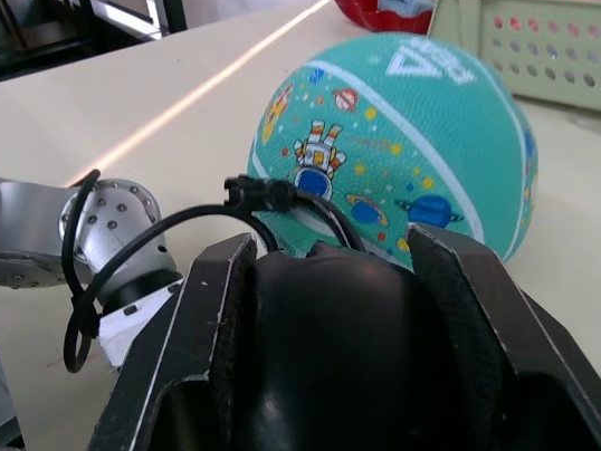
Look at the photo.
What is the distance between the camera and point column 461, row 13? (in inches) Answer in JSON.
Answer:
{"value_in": 18.8}
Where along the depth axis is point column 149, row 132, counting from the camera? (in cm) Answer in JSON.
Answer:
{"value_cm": 49.3}
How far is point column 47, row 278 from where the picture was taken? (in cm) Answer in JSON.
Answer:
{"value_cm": 25.9}
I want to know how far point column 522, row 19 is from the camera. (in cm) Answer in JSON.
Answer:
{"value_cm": 45.4}
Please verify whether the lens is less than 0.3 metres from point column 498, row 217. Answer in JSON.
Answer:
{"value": true}
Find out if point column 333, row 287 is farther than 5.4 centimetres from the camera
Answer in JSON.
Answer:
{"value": true}
